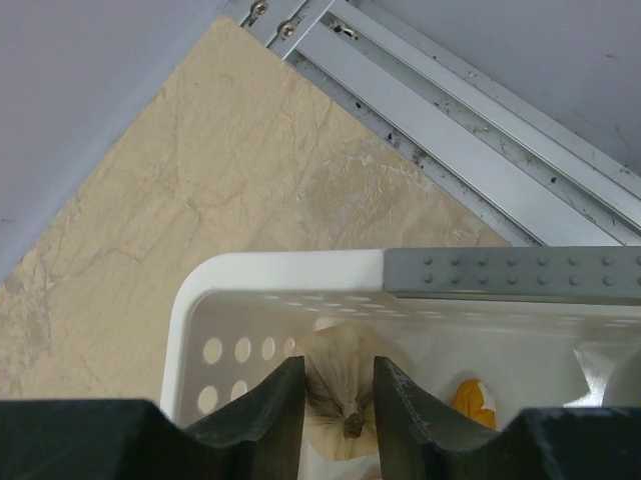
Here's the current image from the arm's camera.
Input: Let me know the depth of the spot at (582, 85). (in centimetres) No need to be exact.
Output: 18cm
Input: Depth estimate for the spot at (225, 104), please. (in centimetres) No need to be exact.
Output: 25cm
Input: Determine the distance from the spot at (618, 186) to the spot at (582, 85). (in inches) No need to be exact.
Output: 2in
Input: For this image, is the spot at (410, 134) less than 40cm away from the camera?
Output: yes
